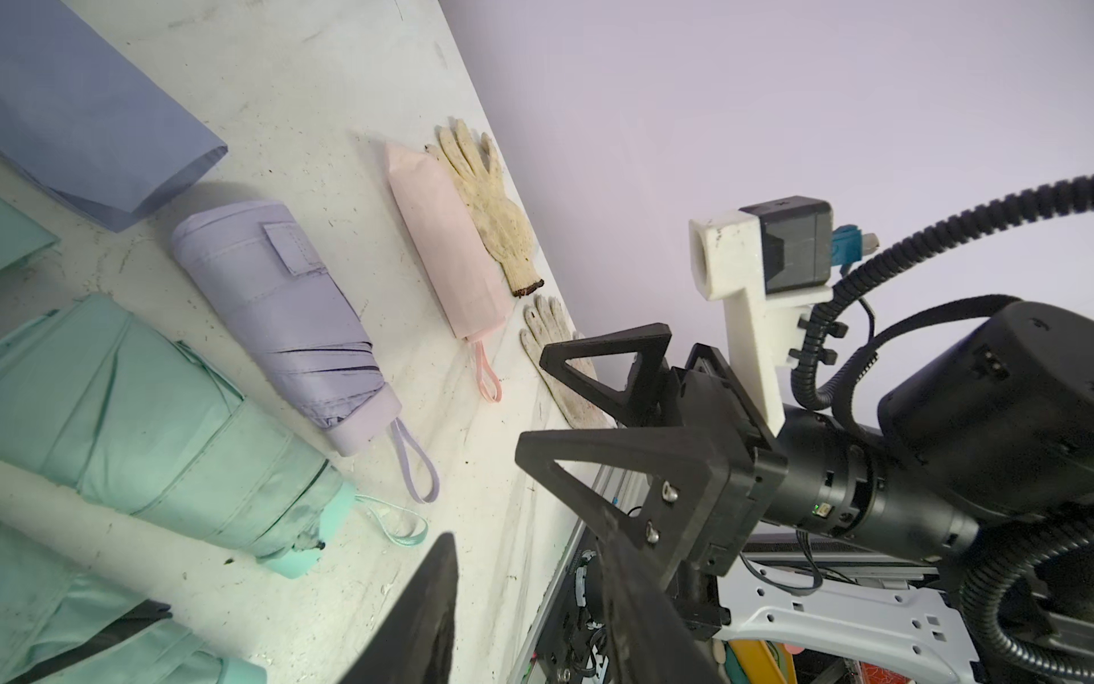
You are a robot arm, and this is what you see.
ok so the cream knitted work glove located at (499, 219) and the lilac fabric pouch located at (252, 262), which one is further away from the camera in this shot the cream knitted work glove
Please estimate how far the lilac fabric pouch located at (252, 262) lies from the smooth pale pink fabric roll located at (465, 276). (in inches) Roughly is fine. 7 in
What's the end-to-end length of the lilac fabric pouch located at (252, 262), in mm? 235 mm
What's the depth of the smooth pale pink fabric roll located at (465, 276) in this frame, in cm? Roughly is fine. 37 cm
